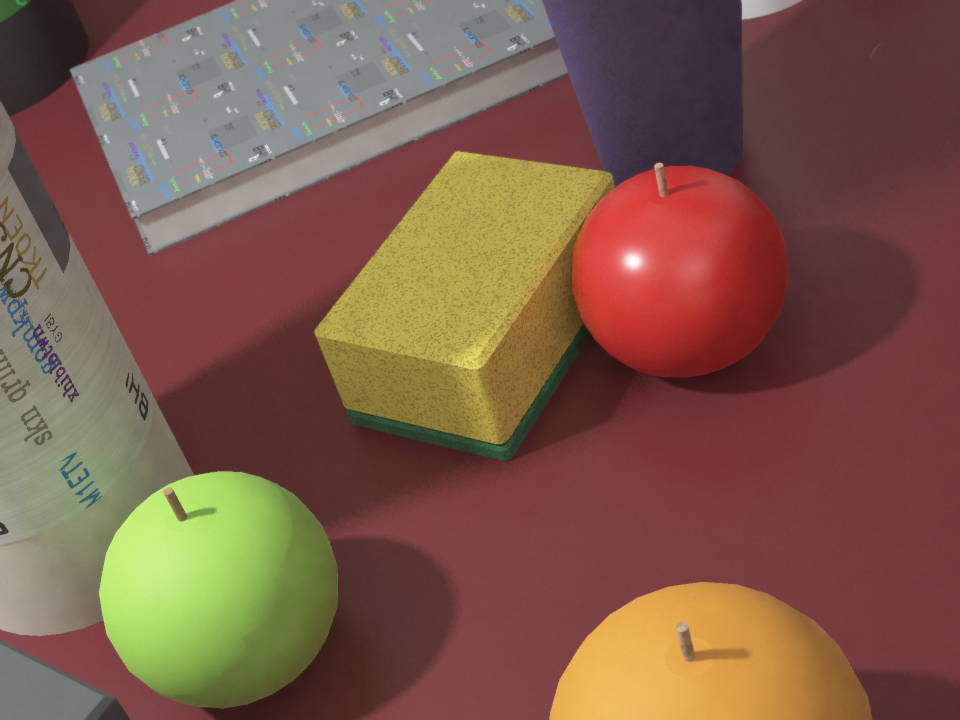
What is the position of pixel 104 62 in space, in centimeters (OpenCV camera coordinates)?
(-15.6, -12.3, 65.7)

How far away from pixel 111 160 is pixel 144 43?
0.273ft

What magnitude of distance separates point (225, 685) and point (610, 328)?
5.69 inches

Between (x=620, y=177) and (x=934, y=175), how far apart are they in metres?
0.102

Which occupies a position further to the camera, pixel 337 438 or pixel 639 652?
pixel 337 438

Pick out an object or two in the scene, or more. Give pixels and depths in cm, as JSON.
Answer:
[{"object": "sponge", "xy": [467, 306], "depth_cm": 45.5}]

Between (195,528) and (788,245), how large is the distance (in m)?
0.217

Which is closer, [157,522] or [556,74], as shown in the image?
[157,522]

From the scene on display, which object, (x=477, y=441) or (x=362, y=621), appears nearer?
(x=362, y=621)

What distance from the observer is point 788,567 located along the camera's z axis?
41.2 centimetres

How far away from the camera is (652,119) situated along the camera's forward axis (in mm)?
509

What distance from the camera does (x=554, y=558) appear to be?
0.432m

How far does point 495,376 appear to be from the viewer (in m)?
0.444

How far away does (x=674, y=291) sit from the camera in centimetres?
43.2

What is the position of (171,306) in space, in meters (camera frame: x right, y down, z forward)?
(-0.108, -0.019, 0.555)

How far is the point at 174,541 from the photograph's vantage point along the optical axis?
0.391 m

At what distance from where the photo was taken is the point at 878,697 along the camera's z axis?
1.241 feet

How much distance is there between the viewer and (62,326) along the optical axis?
1.334 ft
